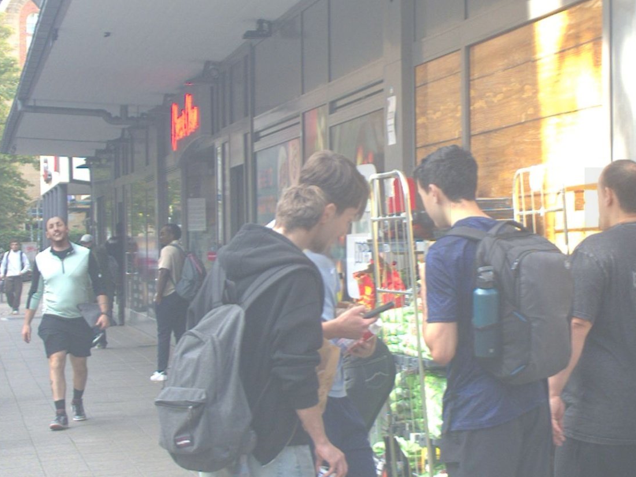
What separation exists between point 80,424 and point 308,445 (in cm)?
1035

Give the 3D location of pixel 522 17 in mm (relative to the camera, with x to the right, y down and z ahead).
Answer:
(1037, -1119, 10112)

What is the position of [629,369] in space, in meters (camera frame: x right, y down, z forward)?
(1.05, 0.44, 6.68)

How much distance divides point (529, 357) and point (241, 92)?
1572 centimetres

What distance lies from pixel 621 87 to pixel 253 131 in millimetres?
11697

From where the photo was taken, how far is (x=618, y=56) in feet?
28.6

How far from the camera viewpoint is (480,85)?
10.9 metres

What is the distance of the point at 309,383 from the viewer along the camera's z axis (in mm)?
6072

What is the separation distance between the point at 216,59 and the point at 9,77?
58300 millimetres

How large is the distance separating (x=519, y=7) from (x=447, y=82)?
4.86 ft

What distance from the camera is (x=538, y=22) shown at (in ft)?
32.4

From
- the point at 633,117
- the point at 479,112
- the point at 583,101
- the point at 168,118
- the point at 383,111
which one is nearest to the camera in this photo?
the point at 633,117

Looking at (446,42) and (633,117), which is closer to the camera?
(633,117)

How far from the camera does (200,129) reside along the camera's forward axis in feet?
79.0

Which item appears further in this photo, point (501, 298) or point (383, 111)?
point (383, 111)

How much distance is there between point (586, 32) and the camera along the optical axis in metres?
9.16

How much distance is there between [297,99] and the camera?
17.5m

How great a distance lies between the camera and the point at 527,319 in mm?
5952

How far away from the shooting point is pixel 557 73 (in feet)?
31.5

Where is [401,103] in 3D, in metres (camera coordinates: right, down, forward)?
(0.54, -0.88, 12.97)

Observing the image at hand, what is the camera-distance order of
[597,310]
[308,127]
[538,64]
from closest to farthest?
[597,310], [538,64], [308,127]

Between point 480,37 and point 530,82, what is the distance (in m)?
0.82

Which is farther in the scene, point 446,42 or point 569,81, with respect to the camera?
point 446,42
